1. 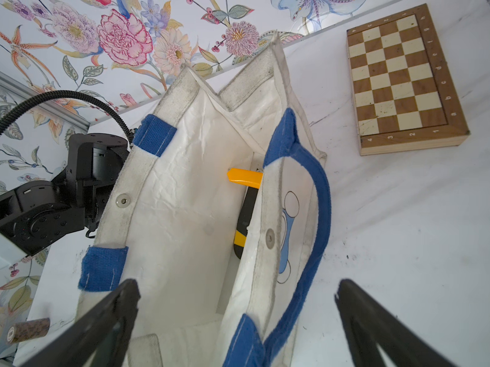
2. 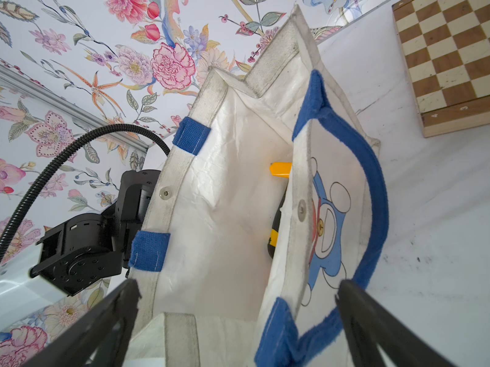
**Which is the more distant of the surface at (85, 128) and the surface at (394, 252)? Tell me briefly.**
It would be the surface at (85, 128).

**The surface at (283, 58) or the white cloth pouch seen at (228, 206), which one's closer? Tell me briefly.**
The surface at (283, 58) is the nearer one.

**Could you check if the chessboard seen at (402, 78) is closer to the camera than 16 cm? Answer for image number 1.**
Nope

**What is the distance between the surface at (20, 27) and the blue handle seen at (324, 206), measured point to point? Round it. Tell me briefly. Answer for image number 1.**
Roughly 82 cm in a straight line.

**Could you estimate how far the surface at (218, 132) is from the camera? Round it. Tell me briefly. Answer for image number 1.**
Roughly 30 cm.

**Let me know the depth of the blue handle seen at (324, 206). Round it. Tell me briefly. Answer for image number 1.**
Roughly 27 cm from the viewpoint.

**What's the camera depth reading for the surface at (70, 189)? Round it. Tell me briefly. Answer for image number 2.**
71 cm or so.

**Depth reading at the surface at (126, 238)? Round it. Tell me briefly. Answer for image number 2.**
Maybe 26 cm.

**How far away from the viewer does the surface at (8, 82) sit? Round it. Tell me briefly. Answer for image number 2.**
63 cm from the camera.

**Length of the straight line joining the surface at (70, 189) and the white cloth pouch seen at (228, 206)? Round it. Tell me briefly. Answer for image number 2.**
Roughly 73 cm in a straight line.

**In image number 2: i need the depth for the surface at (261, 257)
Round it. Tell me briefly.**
Depth: 34 cm.

